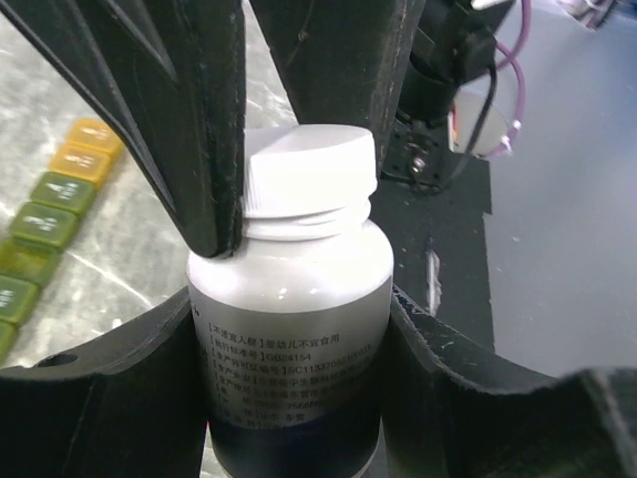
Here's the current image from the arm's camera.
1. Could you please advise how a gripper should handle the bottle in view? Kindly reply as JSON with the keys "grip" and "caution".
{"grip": "Hold the body steady with moderate, even pressure and keep the bottle upright", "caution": "Avoid squeezing too hard, as the bottle could deform or slip"}
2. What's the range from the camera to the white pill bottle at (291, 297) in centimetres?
8.5
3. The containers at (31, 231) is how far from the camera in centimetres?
30.9
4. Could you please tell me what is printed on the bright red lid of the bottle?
The bottle's lid is actually white, and no printing can be seen on it.
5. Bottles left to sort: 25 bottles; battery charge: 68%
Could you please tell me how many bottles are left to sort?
25 bottles
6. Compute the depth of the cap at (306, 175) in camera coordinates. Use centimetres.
8.2
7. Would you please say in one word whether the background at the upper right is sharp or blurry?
Blurry
